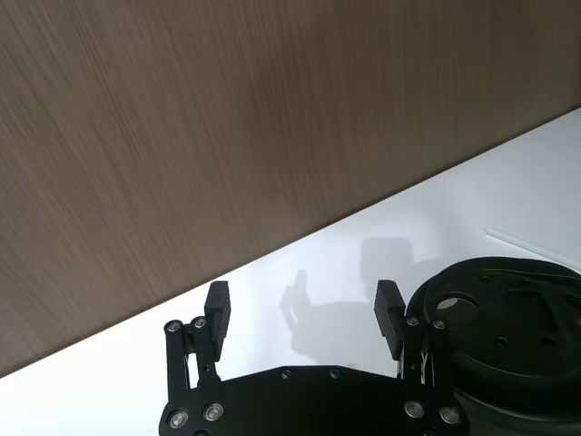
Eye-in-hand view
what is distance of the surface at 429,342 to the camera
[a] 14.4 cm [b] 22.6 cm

a

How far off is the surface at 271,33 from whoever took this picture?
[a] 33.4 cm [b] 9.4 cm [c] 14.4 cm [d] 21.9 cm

a

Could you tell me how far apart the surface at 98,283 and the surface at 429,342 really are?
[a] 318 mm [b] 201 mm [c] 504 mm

a

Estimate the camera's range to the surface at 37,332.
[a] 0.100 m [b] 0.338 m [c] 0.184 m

b

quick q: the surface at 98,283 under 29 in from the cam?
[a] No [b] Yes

b

